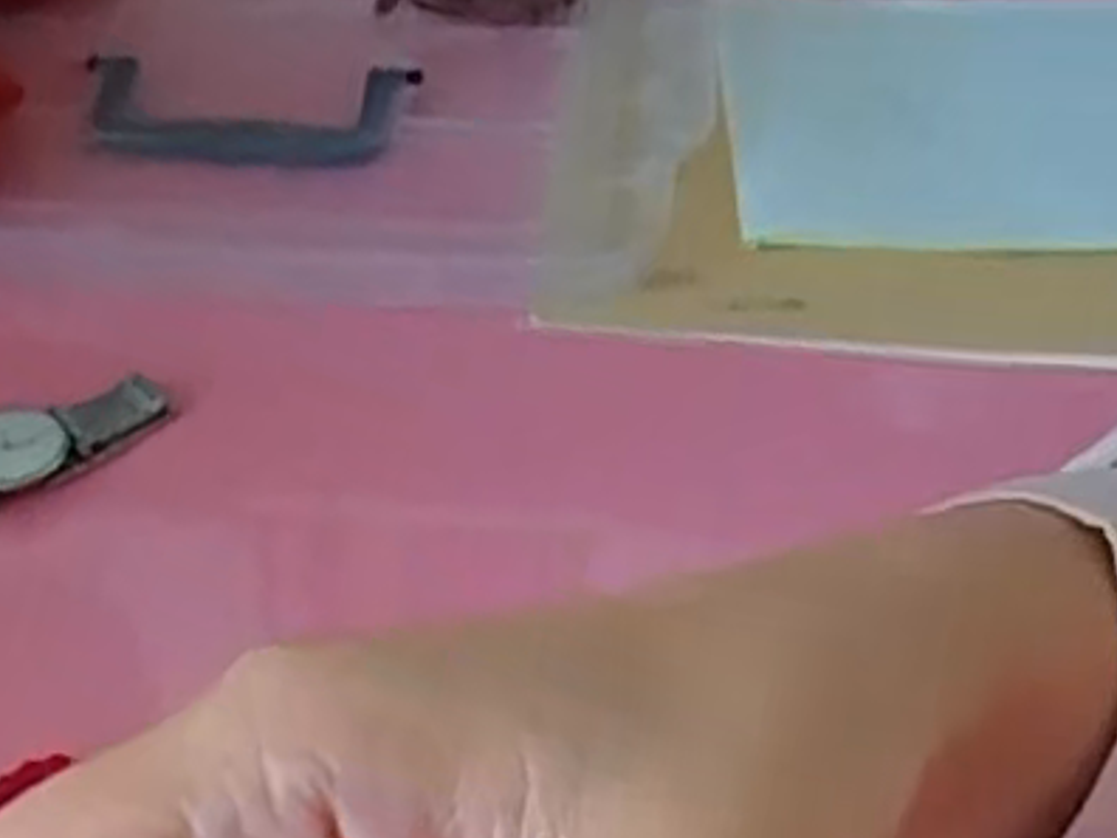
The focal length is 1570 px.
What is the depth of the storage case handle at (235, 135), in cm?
51.6
